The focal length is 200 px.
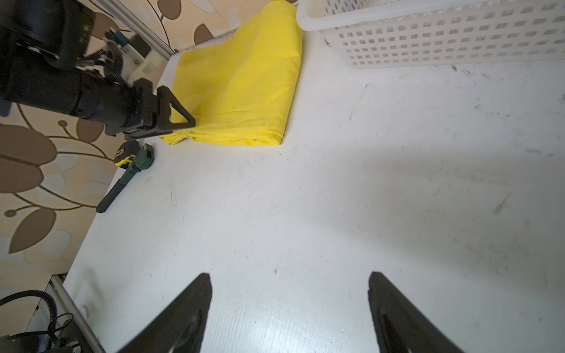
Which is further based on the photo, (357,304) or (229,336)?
(229,336)

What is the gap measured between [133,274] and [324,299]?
0.377 m

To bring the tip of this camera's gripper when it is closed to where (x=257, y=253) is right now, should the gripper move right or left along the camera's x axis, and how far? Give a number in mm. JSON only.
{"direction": "left", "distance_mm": 38}

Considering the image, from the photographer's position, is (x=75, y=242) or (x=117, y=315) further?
(x=75, y=242)

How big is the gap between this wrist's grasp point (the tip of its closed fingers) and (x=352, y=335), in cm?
14.8

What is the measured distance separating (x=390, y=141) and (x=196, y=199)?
0.325 metres

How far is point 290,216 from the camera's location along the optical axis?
0.263 m

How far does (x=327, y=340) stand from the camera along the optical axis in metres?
0.198

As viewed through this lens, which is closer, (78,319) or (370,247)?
(370,247)

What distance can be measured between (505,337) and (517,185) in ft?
0.371

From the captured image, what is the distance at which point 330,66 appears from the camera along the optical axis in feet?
1.046

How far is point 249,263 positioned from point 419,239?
201mm

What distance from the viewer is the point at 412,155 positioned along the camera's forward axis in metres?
0.218

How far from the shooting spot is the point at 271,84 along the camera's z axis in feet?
1.117

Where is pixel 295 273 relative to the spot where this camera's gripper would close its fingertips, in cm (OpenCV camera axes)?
(1.2, 6.0, 14.0)

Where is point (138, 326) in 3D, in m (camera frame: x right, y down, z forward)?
(-0.243, 0.235, 0.326)

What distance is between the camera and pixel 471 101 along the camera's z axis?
0.208m

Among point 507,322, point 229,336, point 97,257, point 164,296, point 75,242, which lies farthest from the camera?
point 75,242

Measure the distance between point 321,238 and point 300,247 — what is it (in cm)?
2.8

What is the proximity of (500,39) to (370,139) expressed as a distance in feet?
0.435

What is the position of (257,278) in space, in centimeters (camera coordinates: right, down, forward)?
(-3.6, 12.7, 25.6)

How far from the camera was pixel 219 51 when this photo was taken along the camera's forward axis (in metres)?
0.493

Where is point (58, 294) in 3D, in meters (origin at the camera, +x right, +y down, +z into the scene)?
(-0.560, 0.278, 0.486)

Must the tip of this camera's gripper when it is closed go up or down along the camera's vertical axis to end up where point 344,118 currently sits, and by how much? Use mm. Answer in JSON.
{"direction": "up", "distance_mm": 122}

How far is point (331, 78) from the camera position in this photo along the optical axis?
0.309m

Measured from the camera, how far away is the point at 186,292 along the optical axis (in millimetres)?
80

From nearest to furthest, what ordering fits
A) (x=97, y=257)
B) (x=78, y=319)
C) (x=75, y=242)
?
(x=78, y=319)
(x=97, y=257)
(x=75, y=242)
